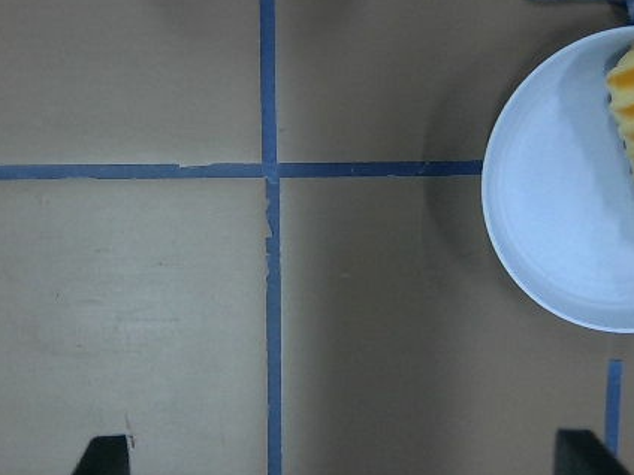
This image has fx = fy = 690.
true distance the spot at column 391, row 199 to the spot at column 111, row 429 - 25.9 cm.
the spot at column 60, row 121 observed depth - 45.9 cm.
lens-to-spot at column 507, row 94 distance - 46.7 cm.
depth at the spot at column 91, row 359 - 49.0 cm.
